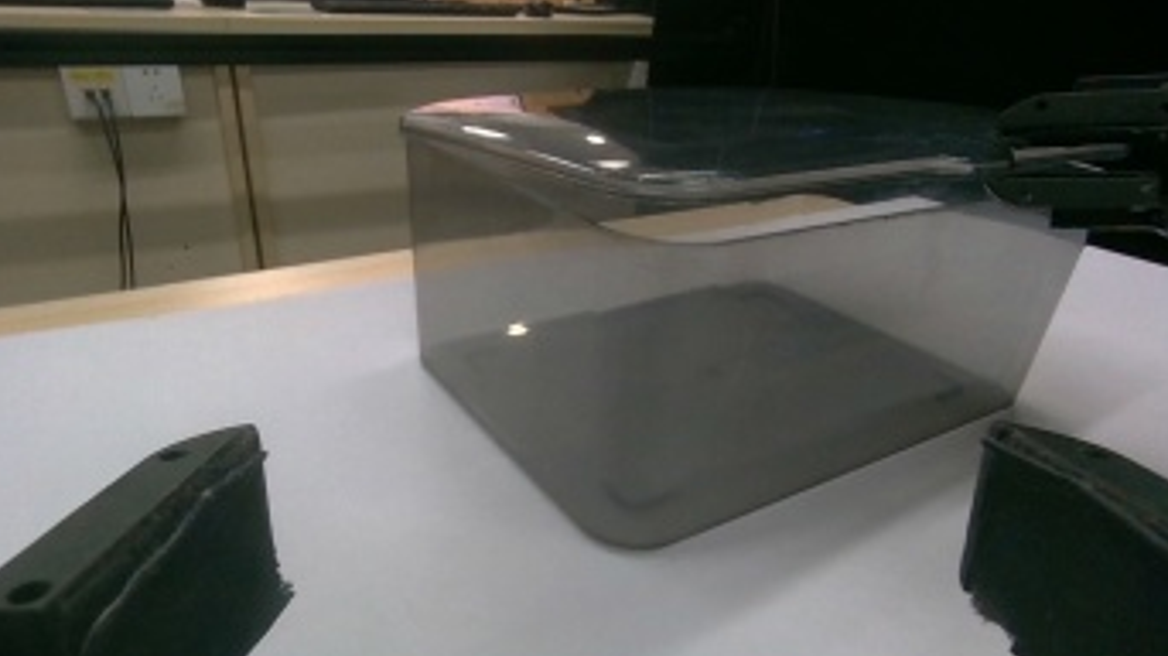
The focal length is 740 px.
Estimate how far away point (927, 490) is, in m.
0.264
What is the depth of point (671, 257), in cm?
17.9
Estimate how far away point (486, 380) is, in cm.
26.9
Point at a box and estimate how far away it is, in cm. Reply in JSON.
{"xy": [739, 292], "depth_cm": 19.2}
